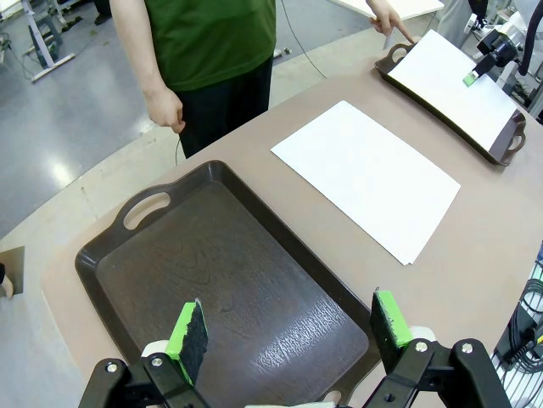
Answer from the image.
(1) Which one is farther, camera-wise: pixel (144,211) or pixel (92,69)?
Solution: That's pixel (92,69).
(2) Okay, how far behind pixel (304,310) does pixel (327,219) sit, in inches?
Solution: It's 2.9 inches deeper.
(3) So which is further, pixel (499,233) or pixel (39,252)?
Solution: Pixel (39,252) is deeper.
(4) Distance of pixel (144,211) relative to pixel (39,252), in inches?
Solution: roughly 51.4 inches
